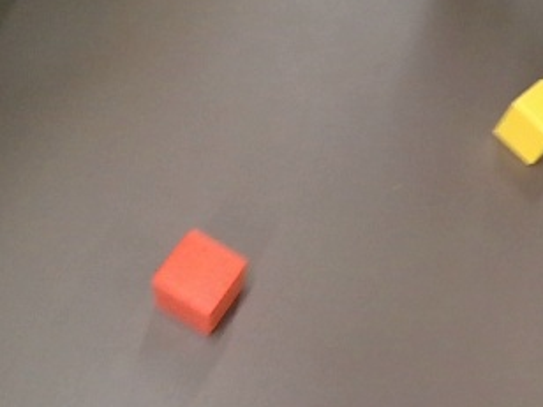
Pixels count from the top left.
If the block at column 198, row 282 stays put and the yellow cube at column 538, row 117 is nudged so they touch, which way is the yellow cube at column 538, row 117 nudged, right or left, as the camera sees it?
left
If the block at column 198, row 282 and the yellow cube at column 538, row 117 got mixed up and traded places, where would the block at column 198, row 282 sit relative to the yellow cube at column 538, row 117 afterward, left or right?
right
